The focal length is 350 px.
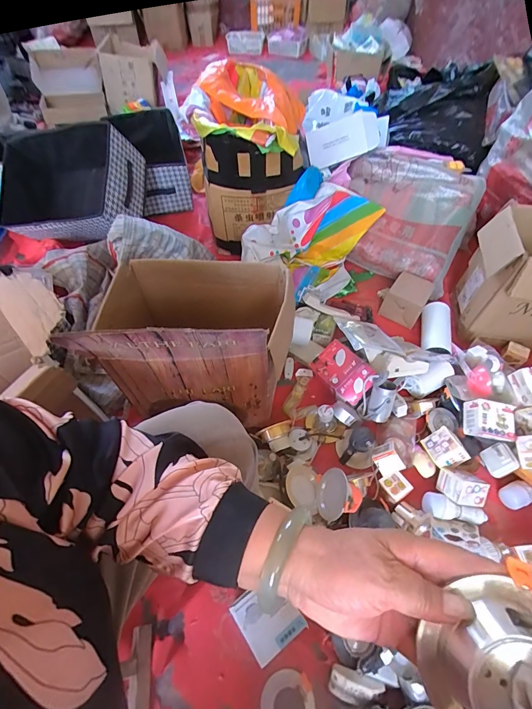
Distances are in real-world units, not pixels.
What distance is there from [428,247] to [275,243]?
0.472 meters

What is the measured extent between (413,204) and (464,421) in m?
0.683

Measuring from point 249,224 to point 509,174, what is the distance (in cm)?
85.0

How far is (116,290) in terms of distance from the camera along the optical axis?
0.679m

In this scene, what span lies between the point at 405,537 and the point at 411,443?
64.7 centimetres

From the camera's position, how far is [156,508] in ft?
0.887

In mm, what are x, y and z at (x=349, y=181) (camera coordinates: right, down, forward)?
(290, -603, 1213)

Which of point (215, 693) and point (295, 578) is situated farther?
point (215, 693)

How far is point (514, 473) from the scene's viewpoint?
76.9 cm

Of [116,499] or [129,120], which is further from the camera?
[129,120]

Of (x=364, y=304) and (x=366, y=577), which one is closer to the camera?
(x=366, y=577)

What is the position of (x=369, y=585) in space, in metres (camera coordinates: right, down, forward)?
(0.062, 0.139, 0.209)

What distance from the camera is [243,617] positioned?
1.947ft

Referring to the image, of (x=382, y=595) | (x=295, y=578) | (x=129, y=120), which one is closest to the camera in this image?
(x=382, y=595)

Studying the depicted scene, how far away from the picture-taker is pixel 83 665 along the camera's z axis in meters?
0.217

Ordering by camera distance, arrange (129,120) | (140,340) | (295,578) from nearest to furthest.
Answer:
(295,578), (140,340), (129,120)

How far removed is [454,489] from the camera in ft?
2.384

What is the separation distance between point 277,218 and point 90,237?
2.167ft

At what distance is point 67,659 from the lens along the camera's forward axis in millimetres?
209

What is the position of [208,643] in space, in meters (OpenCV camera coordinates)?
(-0.105, 0.523, 0.631)

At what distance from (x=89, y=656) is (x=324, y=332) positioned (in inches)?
33.93

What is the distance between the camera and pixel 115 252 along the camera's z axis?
965 mm

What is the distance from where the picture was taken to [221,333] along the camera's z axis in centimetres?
48.2
